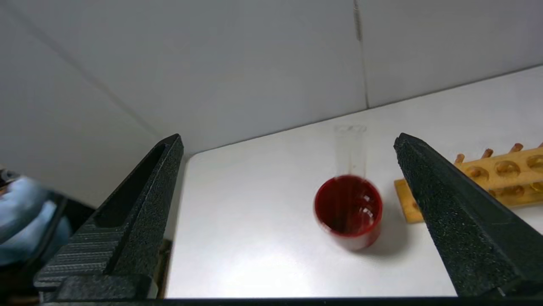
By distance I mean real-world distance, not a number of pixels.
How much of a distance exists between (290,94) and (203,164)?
0.251m

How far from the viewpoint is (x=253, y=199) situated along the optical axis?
50.3 cm

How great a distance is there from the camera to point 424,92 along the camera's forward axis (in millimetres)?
479

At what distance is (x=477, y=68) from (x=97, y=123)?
684mm

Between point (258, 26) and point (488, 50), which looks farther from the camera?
point (488, 50)

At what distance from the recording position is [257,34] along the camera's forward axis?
0.388 metres

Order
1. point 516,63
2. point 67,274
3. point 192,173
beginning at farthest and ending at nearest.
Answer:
point 192,173 > point 516,63 > point 67,274

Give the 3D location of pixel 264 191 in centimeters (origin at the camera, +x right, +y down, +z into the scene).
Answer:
(-0.7, 7.5, 50.1)

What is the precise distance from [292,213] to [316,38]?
275 mm

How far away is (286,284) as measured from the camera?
40.2 centimetres

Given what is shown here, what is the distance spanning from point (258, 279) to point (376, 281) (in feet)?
0.559

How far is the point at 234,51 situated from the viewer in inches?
16.11

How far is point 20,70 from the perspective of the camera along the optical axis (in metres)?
0.428

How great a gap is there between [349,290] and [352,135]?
0.833 feet

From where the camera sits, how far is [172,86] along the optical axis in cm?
46.2

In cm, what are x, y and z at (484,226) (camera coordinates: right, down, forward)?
(5.7, 2.0, 7.1)

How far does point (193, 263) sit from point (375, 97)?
0.435 metres

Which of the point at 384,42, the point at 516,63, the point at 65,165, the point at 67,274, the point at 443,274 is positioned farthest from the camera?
the point at 65,165

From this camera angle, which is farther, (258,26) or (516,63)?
(516,63)

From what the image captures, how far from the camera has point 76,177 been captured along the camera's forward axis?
2.295ft

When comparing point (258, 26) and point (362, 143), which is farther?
point (362, 143)

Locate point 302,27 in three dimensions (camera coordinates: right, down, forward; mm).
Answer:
(47, -172, 381)

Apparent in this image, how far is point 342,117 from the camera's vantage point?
0.523 m
